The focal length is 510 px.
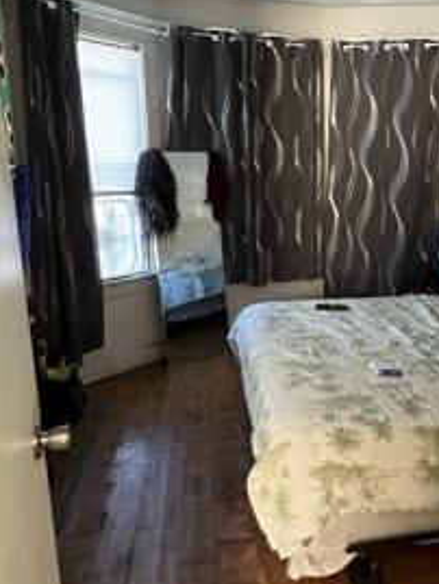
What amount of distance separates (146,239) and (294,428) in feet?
7.73

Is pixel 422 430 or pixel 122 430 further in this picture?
pixel 122 430

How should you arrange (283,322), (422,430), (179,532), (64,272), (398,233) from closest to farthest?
(422,430) → (179,532) → (283,322) → (64,272) → (398,233)

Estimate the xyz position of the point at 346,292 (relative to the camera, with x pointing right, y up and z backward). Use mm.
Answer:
(1051, 10, -4028)

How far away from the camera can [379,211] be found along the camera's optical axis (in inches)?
152

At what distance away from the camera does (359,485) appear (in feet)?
5.43

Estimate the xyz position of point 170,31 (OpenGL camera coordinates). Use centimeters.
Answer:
(-30, 179, -351)

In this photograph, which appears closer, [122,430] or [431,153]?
[122,430]

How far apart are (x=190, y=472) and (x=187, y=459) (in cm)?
11

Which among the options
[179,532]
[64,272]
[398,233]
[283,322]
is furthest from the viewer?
[398,233]

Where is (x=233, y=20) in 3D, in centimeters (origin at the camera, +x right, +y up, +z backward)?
(13, 198, -365)

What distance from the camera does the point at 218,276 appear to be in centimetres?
396

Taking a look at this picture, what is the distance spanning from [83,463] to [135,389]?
824 mm

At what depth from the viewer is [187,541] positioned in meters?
2.11

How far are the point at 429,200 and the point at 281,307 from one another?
1.73 meters

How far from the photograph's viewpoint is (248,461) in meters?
2.57

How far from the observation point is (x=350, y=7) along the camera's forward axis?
143 inches

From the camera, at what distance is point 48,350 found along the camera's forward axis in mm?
3167

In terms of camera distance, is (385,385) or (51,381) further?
(51,381)

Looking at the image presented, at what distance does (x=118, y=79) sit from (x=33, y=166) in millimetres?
931

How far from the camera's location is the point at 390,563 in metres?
1.85

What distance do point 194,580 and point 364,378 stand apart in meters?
0.94

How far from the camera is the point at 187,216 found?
3.77m
